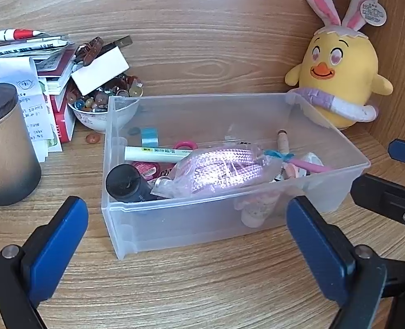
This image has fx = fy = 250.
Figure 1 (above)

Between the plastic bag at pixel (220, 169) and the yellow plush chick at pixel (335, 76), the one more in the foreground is the plastic bag.
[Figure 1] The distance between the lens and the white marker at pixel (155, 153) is 27 cm.
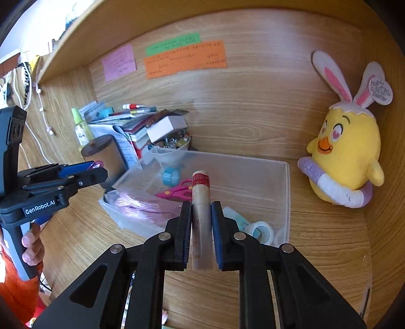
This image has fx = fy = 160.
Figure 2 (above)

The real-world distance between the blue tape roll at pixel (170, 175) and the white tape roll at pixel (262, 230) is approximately 19 cm.
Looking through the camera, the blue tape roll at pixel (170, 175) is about 30 cm away.
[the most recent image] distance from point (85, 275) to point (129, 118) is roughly 33 cm
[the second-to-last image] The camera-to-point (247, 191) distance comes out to 18 cm.
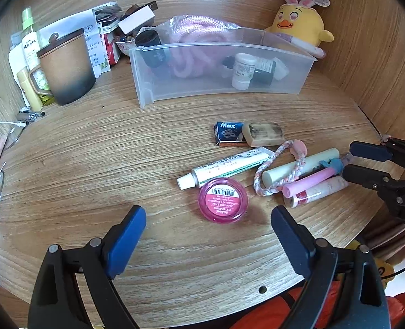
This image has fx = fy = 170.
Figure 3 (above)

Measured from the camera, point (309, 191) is 12 cm away.
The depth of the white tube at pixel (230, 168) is 13 cm.
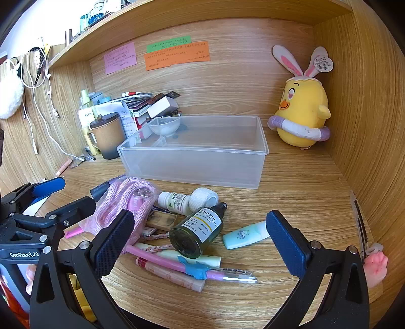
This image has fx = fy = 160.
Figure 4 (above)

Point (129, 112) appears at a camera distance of 39 cm.
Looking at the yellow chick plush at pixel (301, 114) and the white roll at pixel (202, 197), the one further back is the yellow chick plush.
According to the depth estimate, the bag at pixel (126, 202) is 20 cm from the camera.
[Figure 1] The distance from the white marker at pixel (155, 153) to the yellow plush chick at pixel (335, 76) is 30 cm.
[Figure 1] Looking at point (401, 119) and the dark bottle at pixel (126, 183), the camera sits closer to the dark bottle at pixel (126, 183).
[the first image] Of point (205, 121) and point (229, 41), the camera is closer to point (205, 121).
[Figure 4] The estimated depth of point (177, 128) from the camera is 39 cm.
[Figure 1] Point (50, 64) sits 24 cm from the camera.
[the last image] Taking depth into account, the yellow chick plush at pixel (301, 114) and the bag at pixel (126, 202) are 36 cm apart.
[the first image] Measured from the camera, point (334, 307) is 18 cm away.
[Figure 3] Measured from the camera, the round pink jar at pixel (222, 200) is 12 cm away.
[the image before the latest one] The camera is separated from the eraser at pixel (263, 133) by 15 cm.
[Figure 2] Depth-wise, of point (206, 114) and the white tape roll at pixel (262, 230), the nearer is the white tape roll at pixel (262, 230).
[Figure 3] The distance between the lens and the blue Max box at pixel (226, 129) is 16 cm.
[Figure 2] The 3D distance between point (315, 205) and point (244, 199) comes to 14 cm.
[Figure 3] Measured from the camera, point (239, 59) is 17 cm away.
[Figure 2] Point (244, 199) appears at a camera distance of 27 cm.
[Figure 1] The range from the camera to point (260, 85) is 46 cm.
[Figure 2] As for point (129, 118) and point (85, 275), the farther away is point (129, 118).
